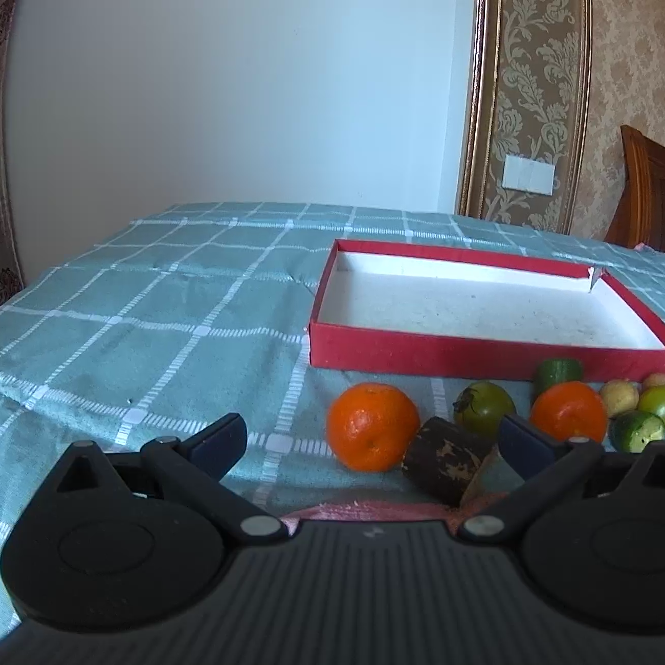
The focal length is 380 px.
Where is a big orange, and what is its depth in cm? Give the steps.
Pixel: (372, 427)
Endpoints: (347, 467), (391, 385)
Size in pixels = sqrt((391 - 347)^2 + (467 - 385)^2) = 93 px
Actual size ≈ 4.3 cm
Distance = focal length * actual size / size in pixels = 380 * 4.3 / 93 = 17.6 cm
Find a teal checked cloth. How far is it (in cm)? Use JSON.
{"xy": [142, 327], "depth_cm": 27.2}
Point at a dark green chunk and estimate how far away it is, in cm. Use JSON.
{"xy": [560, 370], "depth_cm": 20.7}
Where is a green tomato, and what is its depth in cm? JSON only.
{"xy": [485, 408], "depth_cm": 18.6}
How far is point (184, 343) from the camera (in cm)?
25.9
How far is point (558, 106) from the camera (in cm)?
83.7
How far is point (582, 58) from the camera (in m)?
0.778
